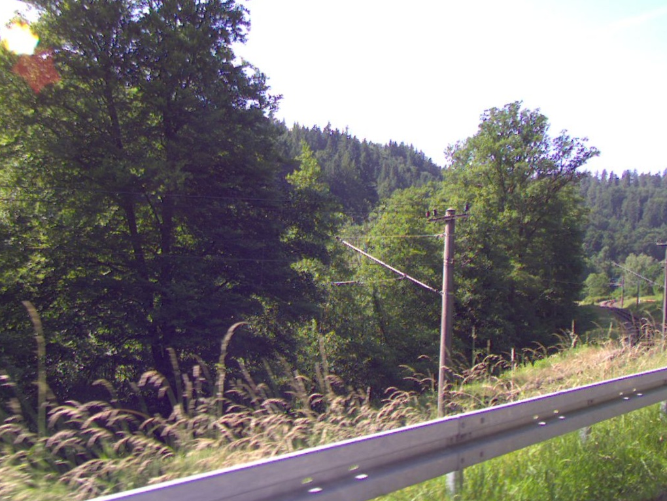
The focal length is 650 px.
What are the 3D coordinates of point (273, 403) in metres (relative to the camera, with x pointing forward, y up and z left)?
(36.05, -8.25, 3.37)

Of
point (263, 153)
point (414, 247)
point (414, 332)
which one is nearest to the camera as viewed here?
point (263, 153)

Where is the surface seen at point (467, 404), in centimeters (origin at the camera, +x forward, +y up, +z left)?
(3294, -727, -643)

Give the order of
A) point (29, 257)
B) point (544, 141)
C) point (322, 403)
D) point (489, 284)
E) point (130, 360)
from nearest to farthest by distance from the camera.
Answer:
point (29, 257) < point (130, 360) < point (322, 403) < point (489, 284) < point (544, 141)

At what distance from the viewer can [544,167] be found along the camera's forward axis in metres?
79.2

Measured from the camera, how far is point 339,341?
4513 cm

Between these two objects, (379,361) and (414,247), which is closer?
(379,361)

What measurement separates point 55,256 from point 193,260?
7017mm

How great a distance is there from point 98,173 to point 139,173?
6.27 feet

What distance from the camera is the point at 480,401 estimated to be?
33725 millimetres

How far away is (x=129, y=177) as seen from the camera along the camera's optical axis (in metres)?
26.4

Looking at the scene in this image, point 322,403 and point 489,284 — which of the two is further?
point 489,284

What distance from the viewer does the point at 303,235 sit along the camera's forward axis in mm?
38161

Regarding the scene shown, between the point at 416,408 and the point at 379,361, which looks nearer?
the point at 416,408

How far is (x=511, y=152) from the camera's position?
83047 millimetres

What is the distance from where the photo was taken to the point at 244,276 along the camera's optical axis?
1196 inches

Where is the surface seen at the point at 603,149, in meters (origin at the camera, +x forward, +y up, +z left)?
(81.55, 11.06, -30.77)

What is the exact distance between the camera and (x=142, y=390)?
26906 millimetres

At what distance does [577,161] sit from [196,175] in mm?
65402

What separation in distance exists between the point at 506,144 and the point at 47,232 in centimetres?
6288

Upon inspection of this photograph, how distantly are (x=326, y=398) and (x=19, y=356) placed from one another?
904 inches

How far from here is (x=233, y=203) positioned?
30241mm

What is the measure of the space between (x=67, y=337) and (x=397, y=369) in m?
32.4
